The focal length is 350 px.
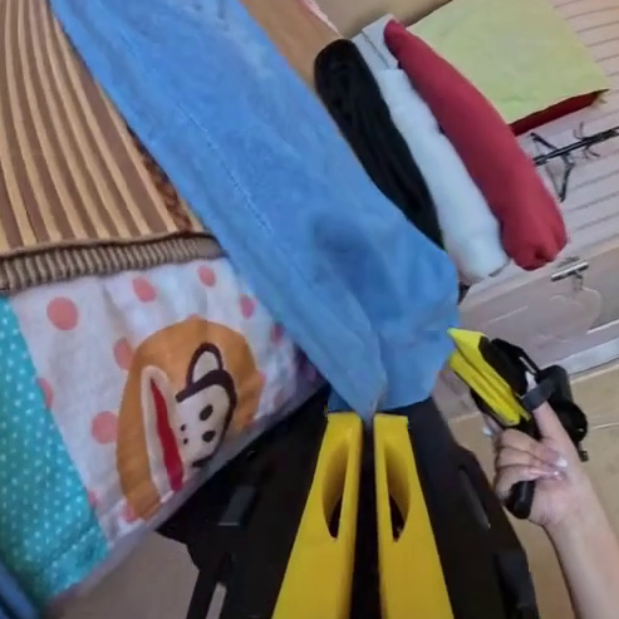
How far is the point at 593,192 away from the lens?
160.9 cm

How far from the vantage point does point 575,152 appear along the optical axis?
63.87 inches

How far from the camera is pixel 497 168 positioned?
1.328 feet

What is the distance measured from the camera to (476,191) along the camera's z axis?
42.8 cm

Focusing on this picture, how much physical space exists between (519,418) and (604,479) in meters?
0.913

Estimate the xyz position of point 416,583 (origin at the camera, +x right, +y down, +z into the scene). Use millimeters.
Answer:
(20, 53, 53)

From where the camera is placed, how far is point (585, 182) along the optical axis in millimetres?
1623

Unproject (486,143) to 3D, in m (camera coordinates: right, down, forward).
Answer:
(0.207, -0.224, 0.406)

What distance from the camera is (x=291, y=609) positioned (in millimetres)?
51

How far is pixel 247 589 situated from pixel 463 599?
4.5 centimetres

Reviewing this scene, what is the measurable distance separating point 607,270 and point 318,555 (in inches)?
83.50

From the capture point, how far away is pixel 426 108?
0.440m

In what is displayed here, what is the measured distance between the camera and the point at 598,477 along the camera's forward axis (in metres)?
0.773

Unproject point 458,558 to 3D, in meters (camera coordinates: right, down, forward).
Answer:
(0.031, 0.052, 0.058)

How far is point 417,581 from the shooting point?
54 mm
